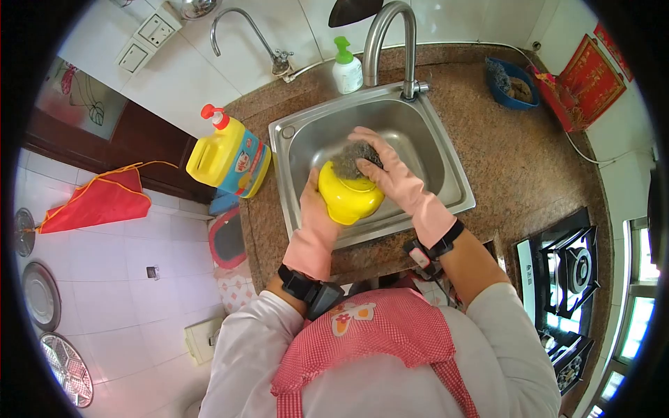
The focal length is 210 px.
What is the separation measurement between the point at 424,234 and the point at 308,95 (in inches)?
19.80

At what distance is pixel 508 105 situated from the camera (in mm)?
426

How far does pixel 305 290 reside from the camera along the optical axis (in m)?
0.313

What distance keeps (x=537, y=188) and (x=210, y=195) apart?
69.56 inches

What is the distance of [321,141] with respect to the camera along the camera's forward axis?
0.606 metres

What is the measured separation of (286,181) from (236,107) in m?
0.286

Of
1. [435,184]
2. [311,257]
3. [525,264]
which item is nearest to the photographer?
[311,257]

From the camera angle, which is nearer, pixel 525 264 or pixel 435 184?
pixel 525 264

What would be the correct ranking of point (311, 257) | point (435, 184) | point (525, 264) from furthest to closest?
point (435, 184)
point (525, 264)
point (311, 257)

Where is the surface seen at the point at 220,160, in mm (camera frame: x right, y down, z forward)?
(-232, -112, 357)

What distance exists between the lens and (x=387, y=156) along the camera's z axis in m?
0.319

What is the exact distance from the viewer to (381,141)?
0.320 m

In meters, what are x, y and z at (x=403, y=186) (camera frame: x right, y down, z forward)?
(0.097, -0.048, 0.312)

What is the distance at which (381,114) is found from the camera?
2.040 ft

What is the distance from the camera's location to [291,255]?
1.039 ft

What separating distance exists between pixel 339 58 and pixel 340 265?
1.605ft

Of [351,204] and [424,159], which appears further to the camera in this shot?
[424,159]

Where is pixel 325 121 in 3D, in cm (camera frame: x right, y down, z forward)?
(-4.3, -28.4, 58.1)

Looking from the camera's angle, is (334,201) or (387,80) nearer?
(334,201)

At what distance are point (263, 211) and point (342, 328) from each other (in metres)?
0.380

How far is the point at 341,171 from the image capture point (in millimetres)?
319

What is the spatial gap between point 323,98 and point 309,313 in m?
0.538

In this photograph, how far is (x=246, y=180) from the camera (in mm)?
456
